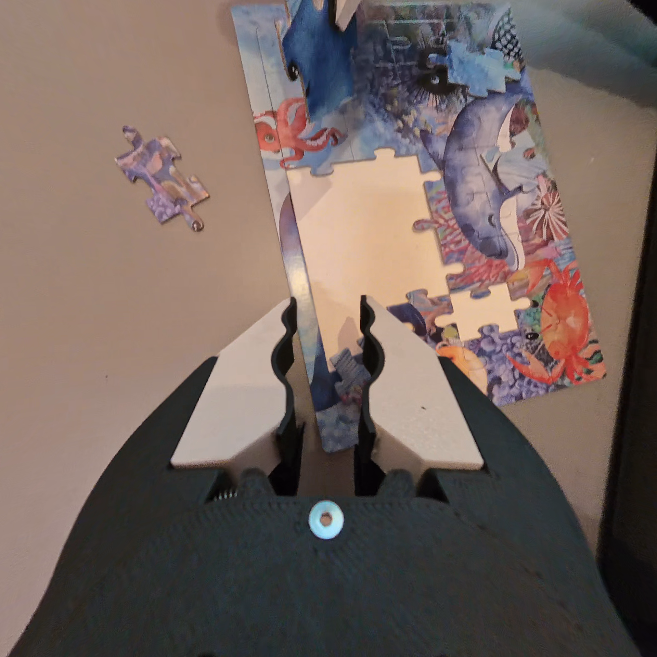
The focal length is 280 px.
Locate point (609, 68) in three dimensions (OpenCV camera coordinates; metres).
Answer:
(0.235, -0.217, 0.230)

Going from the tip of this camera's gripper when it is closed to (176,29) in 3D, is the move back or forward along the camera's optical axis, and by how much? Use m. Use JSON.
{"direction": "forward", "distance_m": 0.028}

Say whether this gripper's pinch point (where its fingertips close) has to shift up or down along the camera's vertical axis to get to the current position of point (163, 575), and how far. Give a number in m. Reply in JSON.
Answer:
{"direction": "down", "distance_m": 0.054}

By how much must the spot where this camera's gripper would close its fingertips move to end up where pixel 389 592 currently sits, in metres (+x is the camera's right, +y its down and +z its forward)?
(0.009, 0.055, -0.111)

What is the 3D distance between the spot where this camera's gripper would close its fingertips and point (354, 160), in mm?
109

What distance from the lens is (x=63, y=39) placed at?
168 millimetres

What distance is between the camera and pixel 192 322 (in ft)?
0.545

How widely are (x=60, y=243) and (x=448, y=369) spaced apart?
0.215 meters

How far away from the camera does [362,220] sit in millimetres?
188

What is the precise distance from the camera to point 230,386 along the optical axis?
82mm

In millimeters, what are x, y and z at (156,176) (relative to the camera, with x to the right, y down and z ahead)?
(-106, -94, 169)

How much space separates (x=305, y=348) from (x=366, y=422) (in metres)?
0.106

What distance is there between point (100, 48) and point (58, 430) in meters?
0.230

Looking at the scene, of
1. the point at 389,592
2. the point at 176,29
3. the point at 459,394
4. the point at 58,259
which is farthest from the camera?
the point at 176,29

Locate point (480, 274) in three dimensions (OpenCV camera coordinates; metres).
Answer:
(0.109, -0.038, 0.196)

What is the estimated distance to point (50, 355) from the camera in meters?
0.154

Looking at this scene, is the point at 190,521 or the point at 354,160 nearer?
the point at 190,521

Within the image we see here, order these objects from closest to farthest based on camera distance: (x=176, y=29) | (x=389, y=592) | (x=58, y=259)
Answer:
(x=389, y=592) < (x=58, y=259) < (x=176, y=29)

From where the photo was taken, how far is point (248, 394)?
0.079 m

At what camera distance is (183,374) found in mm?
163

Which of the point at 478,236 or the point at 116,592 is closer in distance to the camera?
the point at 116,592

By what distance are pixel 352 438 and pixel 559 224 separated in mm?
223

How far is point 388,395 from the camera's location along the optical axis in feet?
0.260

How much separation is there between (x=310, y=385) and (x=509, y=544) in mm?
132

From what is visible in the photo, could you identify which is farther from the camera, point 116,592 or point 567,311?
point 567,311

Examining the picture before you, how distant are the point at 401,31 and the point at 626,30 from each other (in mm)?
207

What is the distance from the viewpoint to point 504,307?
0.648 ft
